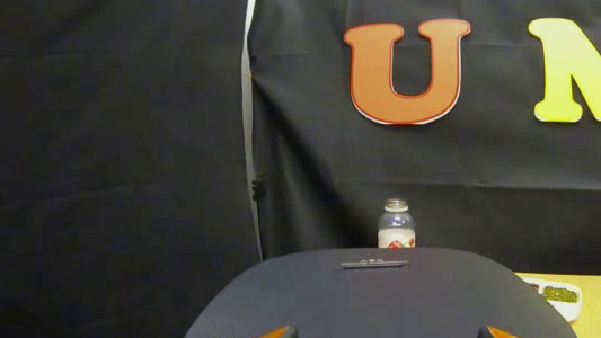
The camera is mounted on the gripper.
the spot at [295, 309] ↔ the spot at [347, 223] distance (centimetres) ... 70.1
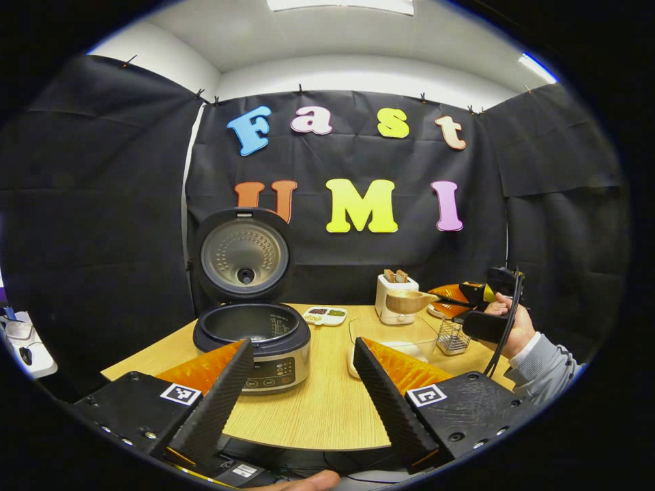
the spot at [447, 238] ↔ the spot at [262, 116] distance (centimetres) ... 125.5
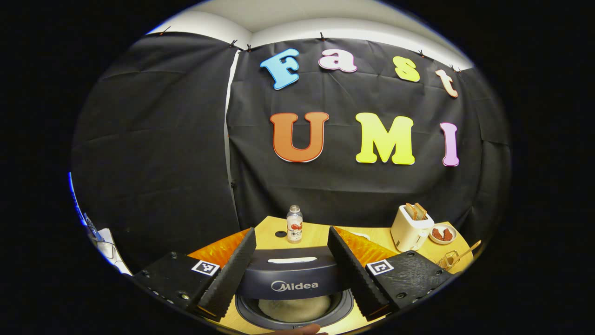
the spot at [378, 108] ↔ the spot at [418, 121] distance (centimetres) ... 26.0
